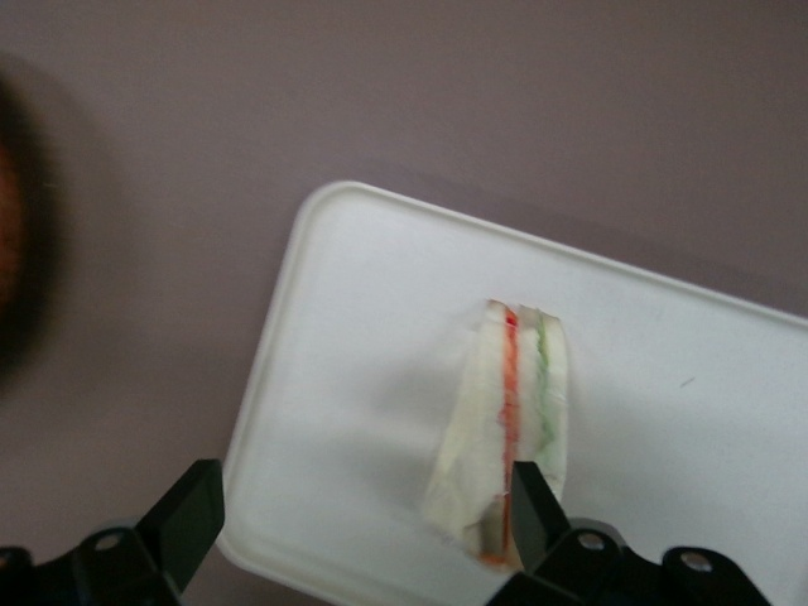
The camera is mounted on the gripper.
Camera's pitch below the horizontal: 83 deg
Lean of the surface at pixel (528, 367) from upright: 85 deg
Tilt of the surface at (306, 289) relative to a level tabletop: 6 deg
